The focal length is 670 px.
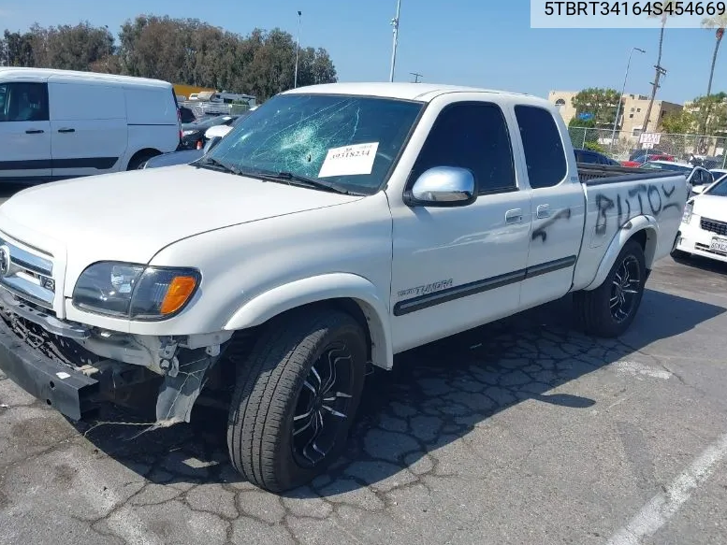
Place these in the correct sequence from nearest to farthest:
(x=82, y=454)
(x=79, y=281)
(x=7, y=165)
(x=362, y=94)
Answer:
(x=79, y=281) < (x=82, y=454) < (x=362, y=94) < (x=7, y=165)

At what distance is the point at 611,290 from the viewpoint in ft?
18.5

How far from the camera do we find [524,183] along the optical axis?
170 inches

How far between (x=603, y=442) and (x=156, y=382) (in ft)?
8.41

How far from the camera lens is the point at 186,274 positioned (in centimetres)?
263

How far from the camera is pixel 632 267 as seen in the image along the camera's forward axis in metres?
5.85

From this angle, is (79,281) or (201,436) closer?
(79,281)

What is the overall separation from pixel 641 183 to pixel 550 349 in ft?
5.19

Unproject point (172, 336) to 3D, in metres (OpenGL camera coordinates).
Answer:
(-0.76, -0.25, -2.67)

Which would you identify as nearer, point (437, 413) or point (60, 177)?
point (437, 413)

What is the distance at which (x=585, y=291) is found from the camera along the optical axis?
556 centimetres

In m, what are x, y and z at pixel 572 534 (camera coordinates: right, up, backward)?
(0.94, -1.18, -3.04)

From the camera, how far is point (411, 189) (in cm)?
350

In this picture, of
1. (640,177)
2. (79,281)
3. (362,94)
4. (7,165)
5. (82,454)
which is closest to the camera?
(79,281)

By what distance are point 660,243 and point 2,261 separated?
205 inches

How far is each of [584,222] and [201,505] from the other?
328 cm

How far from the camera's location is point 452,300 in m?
3.85

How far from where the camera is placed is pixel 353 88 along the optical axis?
4.25m

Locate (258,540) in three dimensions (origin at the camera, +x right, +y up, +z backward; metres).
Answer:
(-0.44, -1.12, -2.79)

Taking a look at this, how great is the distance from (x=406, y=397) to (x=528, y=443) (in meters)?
0.83

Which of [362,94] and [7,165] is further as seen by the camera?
[7,165]

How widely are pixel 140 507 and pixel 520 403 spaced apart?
2.45m

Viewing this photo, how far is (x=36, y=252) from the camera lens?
290 centimetres
